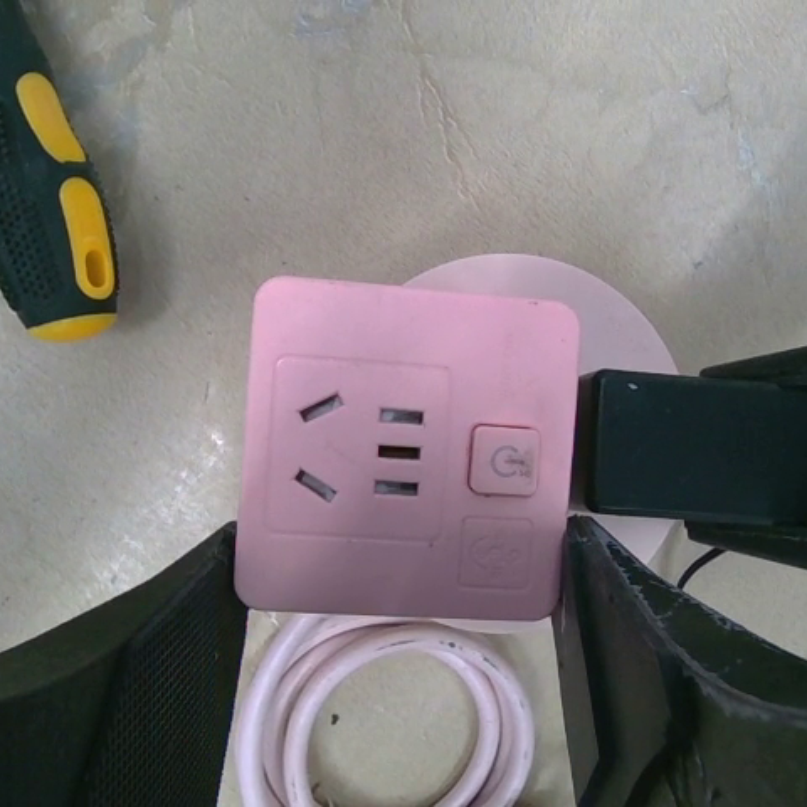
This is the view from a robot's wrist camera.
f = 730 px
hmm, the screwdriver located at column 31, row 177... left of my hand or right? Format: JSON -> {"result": "left"}
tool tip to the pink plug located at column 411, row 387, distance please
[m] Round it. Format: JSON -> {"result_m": 0.04}
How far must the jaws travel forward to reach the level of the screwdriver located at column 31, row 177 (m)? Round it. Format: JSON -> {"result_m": 0.07}
